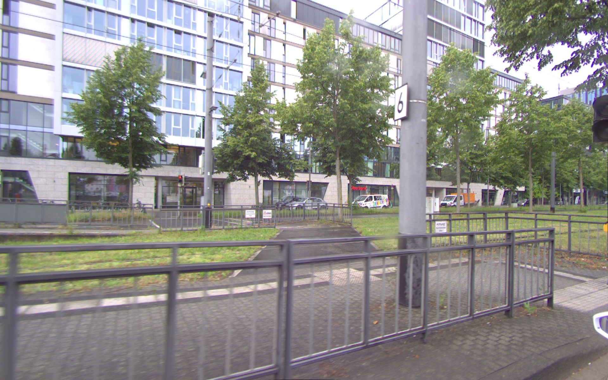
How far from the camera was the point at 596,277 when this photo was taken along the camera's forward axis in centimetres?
542

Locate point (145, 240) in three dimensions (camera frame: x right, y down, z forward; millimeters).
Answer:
(-4384, 1250, 8492)

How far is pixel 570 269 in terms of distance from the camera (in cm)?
597

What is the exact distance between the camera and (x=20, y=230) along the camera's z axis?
28.9ft

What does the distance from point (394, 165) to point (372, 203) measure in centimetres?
797

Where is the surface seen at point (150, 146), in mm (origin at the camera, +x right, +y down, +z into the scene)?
(-12462, -3570, 25018)

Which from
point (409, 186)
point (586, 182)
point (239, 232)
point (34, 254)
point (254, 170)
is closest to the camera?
point (409, 186)

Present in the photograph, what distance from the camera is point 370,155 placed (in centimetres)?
1793

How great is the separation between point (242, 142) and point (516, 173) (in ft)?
140

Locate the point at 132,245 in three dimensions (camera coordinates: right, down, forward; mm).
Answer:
(-4304, 1265, 7739)

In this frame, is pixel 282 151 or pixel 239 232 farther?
pixel 282 151

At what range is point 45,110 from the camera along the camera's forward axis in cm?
3038

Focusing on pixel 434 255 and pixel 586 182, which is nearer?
pixel 434 255

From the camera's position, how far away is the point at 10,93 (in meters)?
28.8

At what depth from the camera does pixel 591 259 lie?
22.5 ft

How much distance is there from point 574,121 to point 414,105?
37597mm

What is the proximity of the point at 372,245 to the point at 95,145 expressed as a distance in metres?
21.9

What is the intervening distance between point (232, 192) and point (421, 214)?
121ft

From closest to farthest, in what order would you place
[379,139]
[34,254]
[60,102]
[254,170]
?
[34,254], [379,139], [254,170], [60,102]

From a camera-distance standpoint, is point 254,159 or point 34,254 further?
point 254,159

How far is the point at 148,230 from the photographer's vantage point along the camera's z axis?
10.3 m

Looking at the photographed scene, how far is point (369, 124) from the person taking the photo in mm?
17518

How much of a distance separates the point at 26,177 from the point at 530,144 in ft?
155
